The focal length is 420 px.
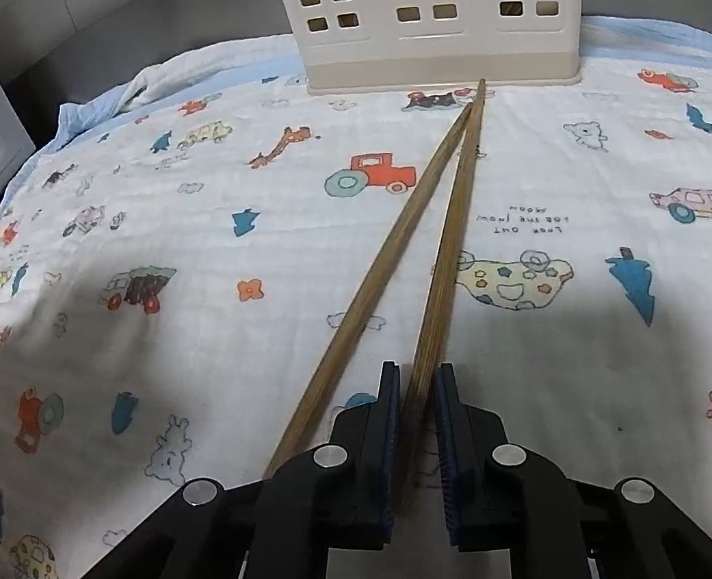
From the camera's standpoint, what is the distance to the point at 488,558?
0.09 m

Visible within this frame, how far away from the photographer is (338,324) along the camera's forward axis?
15.3cm

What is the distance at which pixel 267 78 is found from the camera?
325 millimetres

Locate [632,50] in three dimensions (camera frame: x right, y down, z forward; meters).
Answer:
(0.213, -0.190, 0.240)

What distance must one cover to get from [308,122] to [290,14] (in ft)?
0.26

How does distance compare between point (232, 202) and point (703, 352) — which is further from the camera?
point (232, 202)

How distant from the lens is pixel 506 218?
163 millimetres

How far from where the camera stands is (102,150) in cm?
33.8

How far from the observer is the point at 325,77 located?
268mm

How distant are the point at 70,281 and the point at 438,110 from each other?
247 mm

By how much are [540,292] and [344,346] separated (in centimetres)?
7.1

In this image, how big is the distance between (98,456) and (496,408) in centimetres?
15.5

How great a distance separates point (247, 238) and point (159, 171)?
0.13 m

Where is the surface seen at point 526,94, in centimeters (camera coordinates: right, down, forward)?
(10.0, -11.8, 22.0)

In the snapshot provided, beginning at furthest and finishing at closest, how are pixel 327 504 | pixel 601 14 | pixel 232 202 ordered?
pixel 601 14, pixel 232 202, pixel 327 504

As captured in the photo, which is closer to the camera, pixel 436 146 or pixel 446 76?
pixel 436 146

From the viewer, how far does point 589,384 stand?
11.3 centimetres

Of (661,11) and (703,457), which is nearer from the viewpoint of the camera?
(703,457)

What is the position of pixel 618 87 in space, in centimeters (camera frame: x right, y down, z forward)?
(16.6, -13.1, 21.0)

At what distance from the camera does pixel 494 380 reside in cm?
12.4

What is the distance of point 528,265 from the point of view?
146 millimetres

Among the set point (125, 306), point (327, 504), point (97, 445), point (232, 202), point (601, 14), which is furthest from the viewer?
point (601, 14)

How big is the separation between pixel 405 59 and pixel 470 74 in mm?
43
